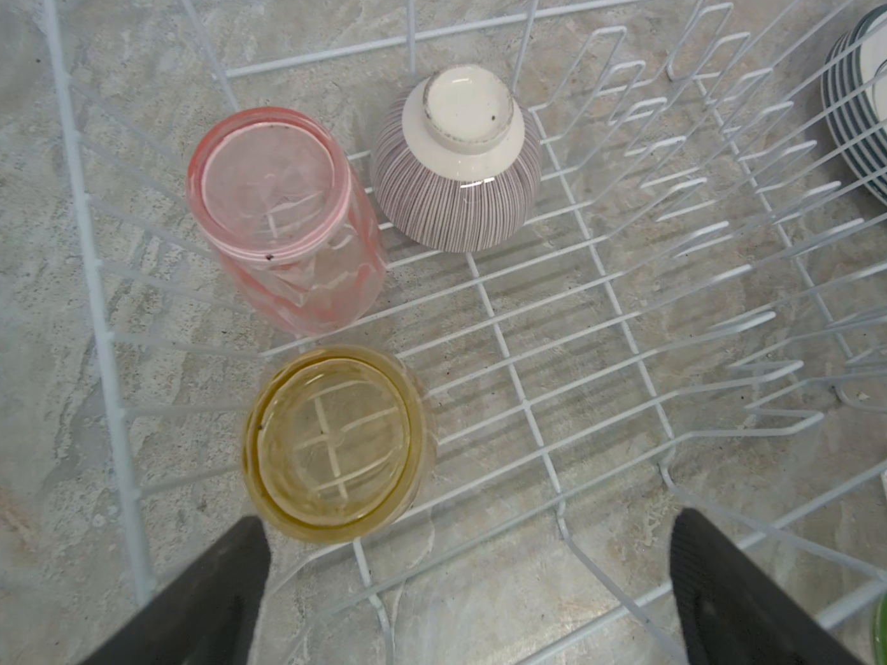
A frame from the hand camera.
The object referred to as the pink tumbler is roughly 4 inches long.
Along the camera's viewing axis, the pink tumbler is 7 inches out.
